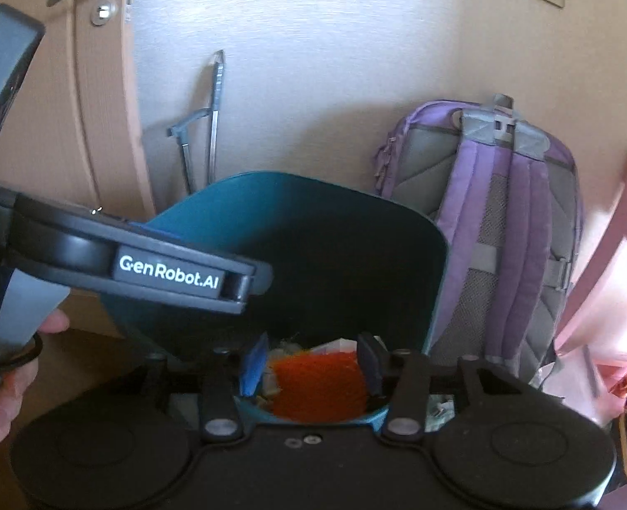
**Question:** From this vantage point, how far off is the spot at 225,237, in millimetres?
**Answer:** approximately 323mm

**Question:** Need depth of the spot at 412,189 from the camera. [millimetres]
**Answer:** approximately 400mm

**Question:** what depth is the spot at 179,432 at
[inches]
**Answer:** approximately 2.0in

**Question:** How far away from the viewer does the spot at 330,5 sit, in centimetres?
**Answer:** approximately 37.0cm

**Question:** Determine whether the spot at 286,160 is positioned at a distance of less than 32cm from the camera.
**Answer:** no

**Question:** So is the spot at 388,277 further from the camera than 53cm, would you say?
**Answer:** no

